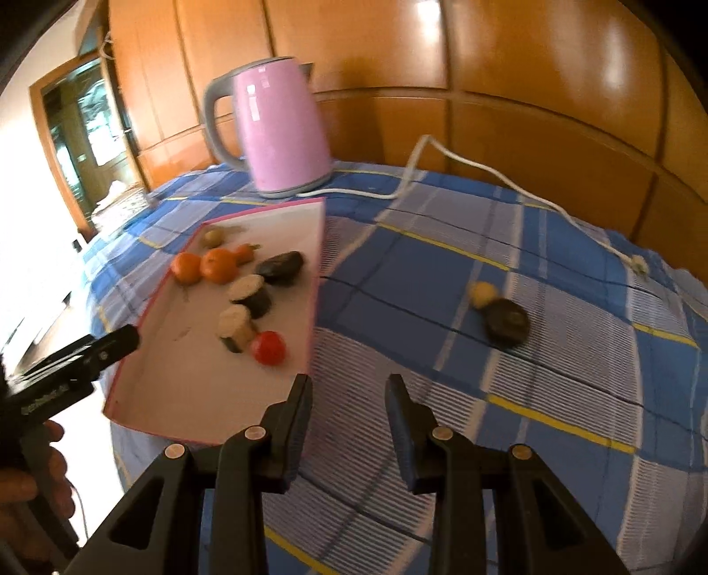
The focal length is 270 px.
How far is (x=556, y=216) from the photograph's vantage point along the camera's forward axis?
28.6 centimetres

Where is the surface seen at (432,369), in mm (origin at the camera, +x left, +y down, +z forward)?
(-62, 45, 190)

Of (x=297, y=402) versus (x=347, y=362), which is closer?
(x=297, y=402)

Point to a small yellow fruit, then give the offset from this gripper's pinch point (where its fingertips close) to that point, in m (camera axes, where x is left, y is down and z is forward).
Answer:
(482,292), offset (-0.114, -0.051, 0.084)

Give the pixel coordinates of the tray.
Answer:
(317,265)

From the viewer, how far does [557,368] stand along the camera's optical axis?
0.565ft

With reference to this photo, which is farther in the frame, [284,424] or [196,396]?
[196,396]

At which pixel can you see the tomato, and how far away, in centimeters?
(268, 348), 18.6 centimeters

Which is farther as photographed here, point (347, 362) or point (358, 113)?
point (358, 113)

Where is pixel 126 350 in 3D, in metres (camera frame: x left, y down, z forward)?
(0.135, 0.026, 0.123)

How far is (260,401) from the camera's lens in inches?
7.09

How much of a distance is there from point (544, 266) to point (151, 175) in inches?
65.00

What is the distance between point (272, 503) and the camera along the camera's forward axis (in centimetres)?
13.2

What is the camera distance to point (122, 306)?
11.25 inches

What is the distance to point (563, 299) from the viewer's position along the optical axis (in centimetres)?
21.6

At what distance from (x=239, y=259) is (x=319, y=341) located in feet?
0.474

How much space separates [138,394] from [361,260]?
0.263m

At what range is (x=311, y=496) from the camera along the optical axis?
0.134 metres

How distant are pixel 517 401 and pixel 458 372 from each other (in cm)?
5.2

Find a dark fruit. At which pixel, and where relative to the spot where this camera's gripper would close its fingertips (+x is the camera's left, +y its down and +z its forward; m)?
(507, 320), offset (-0.123, -0.027, 0.058)

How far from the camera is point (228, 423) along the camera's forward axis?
0.169 meters
